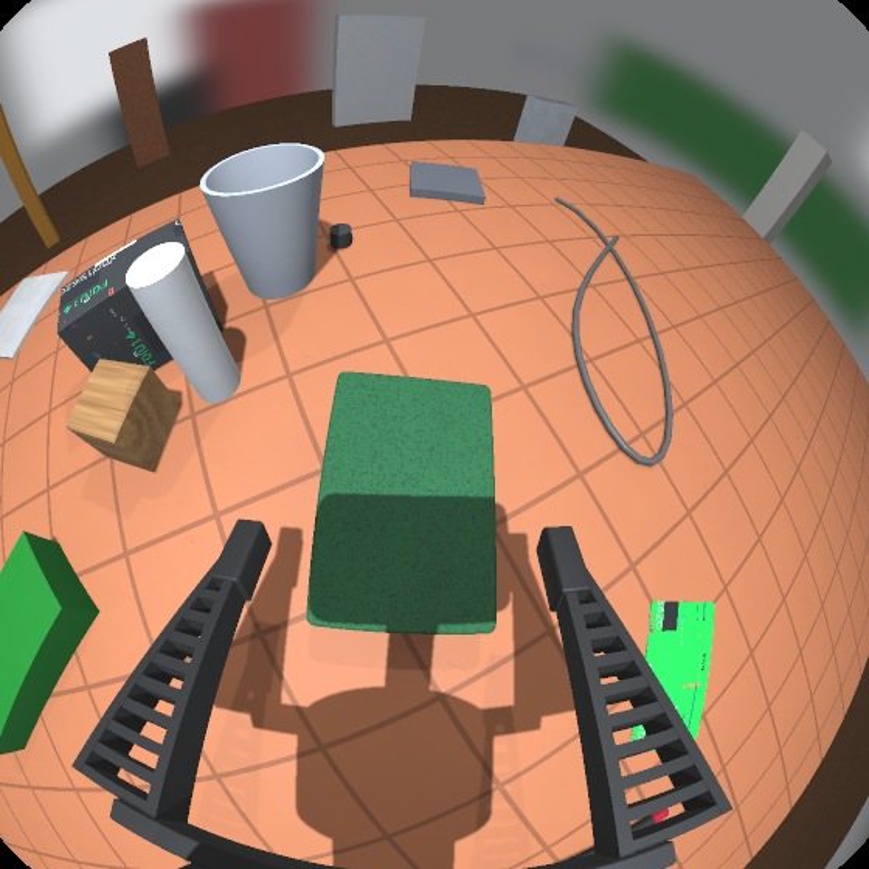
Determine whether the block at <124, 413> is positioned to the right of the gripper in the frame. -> No.
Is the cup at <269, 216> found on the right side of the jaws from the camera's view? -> No.
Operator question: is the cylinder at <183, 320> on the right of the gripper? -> No.
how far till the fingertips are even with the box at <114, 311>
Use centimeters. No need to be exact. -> 7cm.
